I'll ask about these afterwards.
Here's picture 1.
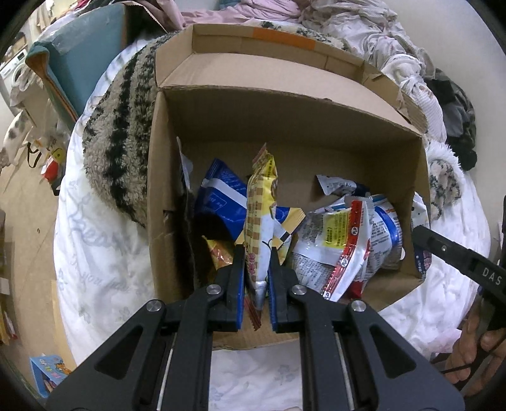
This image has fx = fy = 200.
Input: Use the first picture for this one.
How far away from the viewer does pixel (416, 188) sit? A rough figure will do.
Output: Approximately 0.18 meters.
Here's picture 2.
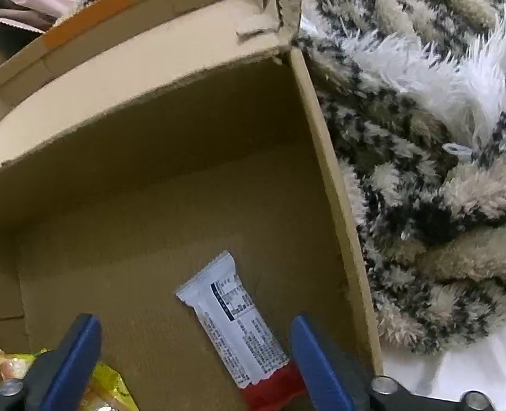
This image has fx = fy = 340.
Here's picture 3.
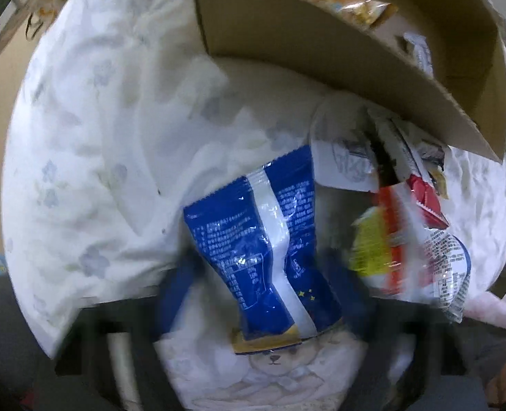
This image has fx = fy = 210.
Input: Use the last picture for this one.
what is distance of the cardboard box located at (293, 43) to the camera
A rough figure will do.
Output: Approximately 0.08 meters.
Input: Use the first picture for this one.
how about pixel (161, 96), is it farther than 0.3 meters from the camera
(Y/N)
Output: N
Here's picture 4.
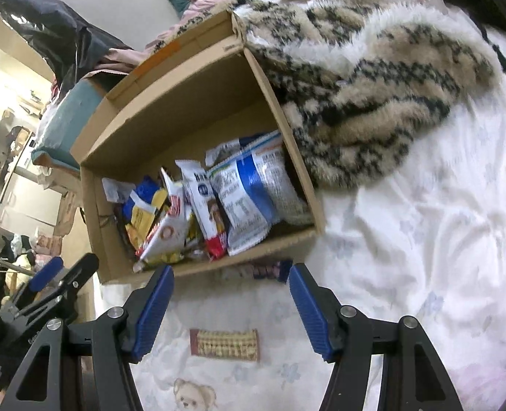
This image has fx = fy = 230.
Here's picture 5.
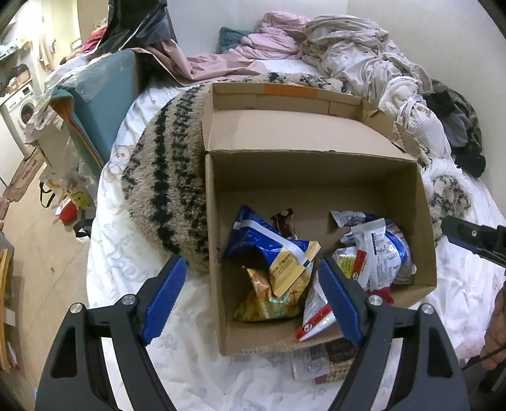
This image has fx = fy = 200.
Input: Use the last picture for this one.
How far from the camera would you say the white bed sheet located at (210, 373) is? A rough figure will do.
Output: It's 0.18 meters away.
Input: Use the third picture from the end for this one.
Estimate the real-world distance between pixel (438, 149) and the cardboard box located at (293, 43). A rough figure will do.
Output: Around 0.19 meters, point to point.
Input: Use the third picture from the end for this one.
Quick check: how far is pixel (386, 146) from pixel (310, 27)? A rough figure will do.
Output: My estimate is 0.10 meters.
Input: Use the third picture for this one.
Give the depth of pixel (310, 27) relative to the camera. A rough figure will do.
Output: Pixel (310, 27) sits about 0.06 meters away.
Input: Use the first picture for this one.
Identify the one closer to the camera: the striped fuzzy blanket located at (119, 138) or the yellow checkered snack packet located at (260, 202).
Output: Pretty sure it's the yellow checkered snack packet.
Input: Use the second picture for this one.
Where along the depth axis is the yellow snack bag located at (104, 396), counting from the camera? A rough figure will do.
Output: I'd estimate 0.21 meters.
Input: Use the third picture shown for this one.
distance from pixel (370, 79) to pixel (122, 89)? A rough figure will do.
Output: It's about 0.15 meters.
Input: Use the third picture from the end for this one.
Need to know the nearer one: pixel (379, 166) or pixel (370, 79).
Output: Pixel (370, 79) sits closer.
